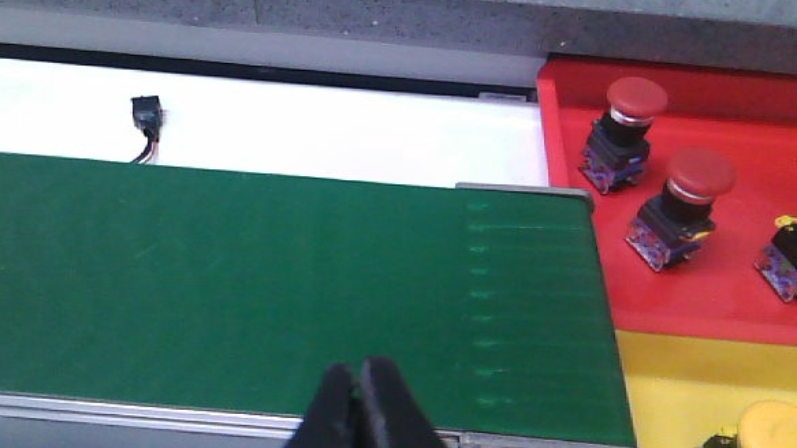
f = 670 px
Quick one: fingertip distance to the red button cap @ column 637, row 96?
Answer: Roughly 38.0 centimetres
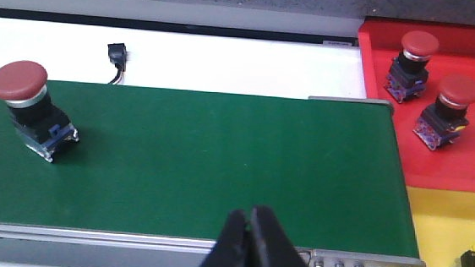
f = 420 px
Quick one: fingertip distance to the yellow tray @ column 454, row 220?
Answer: Roughly 32.9 centimetres
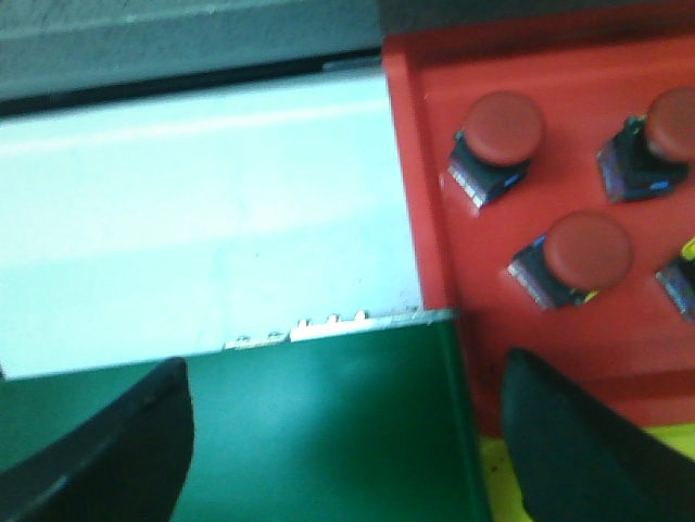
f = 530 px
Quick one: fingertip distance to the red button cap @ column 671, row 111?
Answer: Roughly 22.5 centimetres
